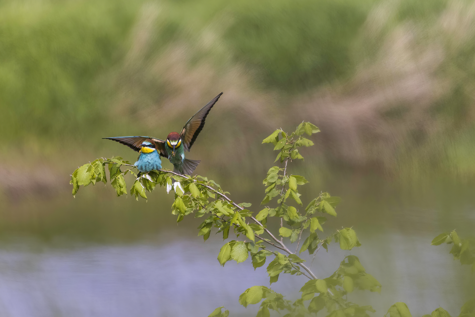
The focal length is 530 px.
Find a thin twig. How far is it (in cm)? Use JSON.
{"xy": [241, 208], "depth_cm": 128.8}
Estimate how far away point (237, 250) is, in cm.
119.9
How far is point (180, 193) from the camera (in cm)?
119.9
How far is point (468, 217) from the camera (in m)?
1.787
